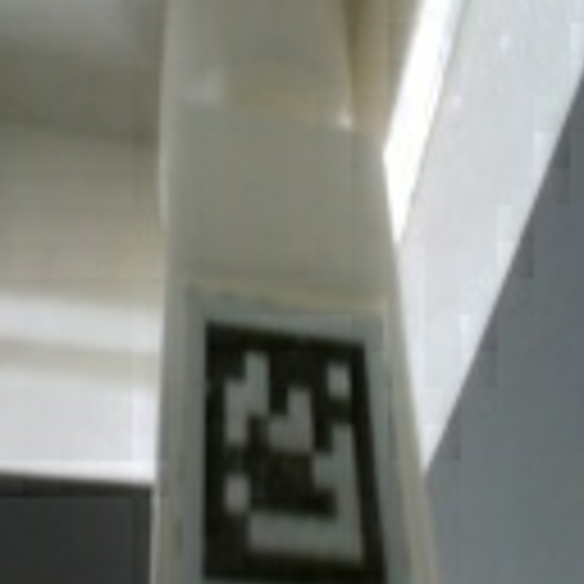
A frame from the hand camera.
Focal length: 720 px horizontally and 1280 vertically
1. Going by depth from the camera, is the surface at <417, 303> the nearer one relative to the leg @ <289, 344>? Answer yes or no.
No.
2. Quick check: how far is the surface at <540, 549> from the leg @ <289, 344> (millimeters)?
Approximately 174 mm.
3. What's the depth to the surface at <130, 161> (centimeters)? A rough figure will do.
Approximately 14 cm.
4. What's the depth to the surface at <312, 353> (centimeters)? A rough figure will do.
Approximately 9 cm.
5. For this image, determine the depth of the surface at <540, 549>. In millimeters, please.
Approximately 238 mm.
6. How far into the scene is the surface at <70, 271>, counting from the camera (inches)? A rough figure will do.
Approximately 5 in.
